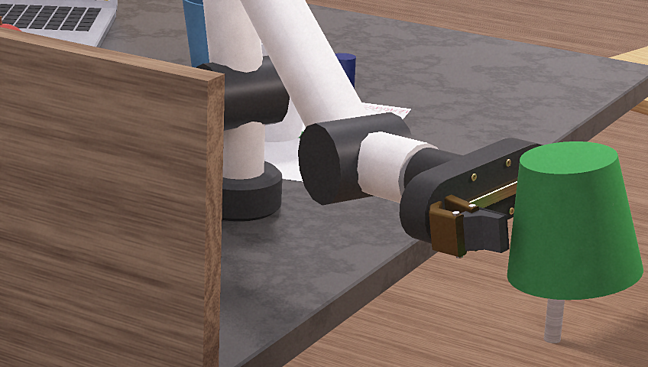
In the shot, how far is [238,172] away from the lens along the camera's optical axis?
1396 mm

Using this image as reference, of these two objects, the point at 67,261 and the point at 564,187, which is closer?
the point at 564,187

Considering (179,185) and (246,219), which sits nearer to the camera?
(179,185)

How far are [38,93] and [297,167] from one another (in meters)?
0.493

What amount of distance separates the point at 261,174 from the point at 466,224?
42.8 centimetres

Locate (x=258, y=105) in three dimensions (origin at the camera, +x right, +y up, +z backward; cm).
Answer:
(-5.7, 6.8, -137.2)

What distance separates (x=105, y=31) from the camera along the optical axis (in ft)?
6.362

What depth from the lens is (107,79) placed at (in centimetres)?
104.2

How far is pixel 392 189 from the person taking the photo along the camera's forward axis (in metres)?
1.122

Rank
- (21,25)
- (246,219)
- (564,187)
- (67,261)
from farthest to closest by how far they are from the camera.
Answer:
(21,25) > (246,219) > (67,261) > (564,187)

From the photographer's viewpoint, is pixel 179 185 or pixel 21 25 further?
pixel 21 25

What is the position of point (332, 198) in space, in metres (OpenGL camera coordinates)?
(0.006, -0.011, -1.153)

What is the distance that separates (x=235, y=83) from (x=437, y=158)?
0.312 meters

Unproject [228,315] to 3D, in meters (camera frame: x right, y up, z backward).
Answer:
(-0.074, -0.102, -1.216)

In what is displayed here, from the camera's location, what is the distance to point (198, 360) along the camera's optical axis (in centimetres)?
107.3

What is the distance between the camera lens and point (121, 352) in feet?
3.628

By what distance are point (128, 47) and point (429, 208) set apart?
94.2 cm

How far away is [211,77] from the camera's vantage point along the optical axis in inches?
39.72

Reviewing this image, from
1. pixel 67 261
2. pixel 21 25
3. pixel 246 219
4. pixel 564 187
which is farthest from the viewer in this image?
pixel 21 25

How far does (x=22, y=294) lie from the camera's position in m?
1.138

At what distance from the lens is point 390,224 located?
4.616ft

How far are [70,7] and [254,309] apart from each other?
2.968ft

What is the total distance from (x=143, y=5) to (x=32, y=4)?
0.498ft
